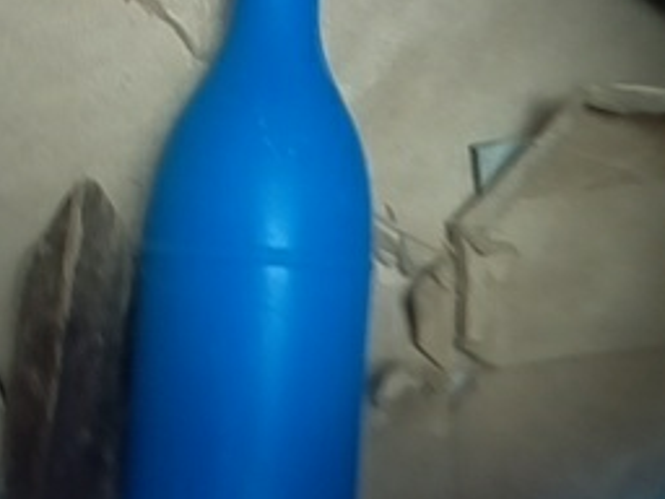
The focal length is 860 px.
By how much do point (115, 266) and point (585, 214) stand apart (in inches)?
3.12

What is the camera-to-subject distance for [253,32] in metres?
0.121

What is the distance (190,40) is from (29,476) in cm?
7.0

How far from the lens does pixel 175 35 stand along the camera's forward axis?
13.2 cm

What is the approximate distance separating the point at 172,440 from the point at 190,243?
0.090 feet

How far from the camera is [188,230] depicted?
0.116m

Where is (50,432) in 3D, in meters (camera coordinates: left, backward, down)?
(0.040, -0.118, 0.026)

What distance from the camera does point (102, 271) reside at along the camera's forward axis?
12.4 cm

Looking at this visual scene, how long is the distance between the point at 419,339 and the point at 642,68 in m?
0.061

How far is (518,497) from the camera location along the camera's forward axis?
153mm

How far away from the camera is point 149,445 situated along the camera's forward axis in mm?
119

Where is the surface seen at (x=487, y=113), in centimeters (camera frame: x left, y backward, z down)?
(-2.6, -14.7, -2.3)

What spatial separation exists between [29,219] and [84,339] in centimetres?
2.2

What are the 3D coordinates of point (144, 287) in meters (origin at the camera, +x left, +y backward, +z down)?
(0.027, -0.122, 0.005)

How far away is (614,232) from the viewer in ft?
0.496

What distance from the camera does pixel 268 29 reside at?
0.121 metres

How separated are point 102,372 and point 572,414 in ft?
0.272

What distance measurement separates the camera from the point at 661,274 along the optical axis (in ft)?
0.504
